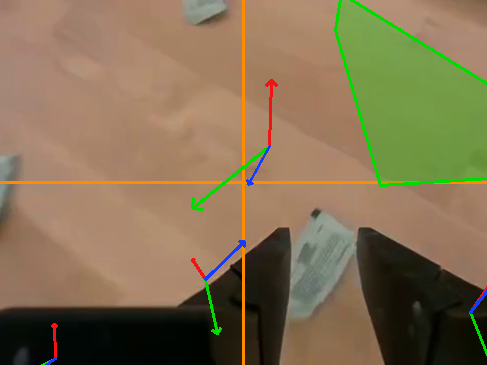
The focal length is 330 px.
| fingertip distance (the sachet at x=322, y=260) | 79 mm |
